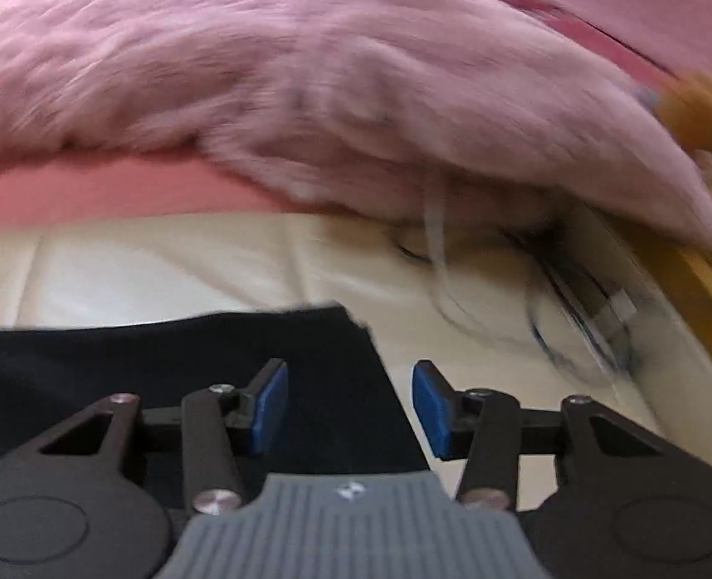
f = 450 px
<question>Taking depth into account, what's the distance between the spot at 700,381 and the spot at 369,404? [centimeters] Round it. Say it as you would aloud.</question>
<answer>twenty-four centimetres</answer>
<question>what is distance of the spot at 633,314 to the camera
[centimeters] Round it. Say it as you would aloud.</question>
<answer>thirty-three centimetres</answer>
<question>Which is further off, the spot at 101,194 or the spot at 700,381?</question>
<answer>the spot at 101,194</answer>
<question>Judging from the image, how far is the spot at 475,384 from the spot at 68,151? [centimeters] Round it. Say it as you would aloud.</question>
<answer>forty centimetres</answer>
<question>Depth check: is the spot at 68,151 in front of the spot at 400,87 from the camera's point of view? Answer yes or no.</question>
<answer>no</answer>
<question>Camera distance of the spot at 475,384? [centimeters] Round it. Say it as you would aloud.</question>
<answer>twenty-eight centimetres</answer>
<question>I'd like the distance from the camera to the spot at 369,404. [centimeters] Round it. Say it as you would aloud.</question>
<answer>twenty-five centimetres</answer>
